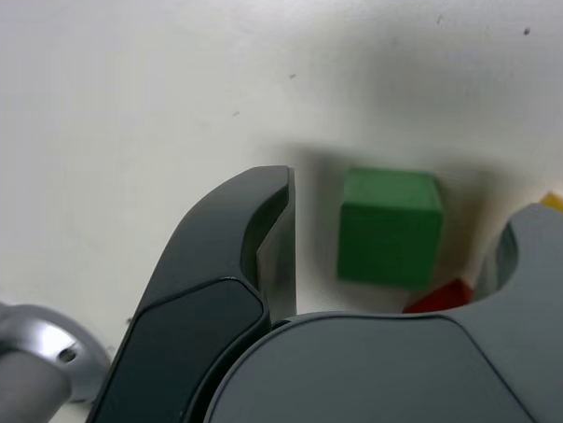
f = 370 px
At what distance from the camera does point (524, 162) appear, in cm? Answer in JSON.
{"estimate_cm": 15.2}
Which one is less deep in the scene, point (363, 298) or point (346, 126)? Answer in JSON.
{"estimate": "point (346, 126)"}
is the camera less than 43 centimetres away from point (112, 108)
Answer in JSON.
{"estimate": true}
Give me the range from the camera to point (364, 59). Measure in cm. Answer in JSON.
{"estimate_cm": 14.7}
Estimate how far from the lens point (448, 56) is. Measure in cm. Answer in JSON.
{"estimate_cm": 14.0}
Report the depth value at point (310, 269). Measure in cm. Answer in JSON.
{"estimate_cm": 20.5}
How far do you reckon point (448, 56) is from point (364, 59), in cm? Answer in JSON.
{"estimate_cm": 3.2}
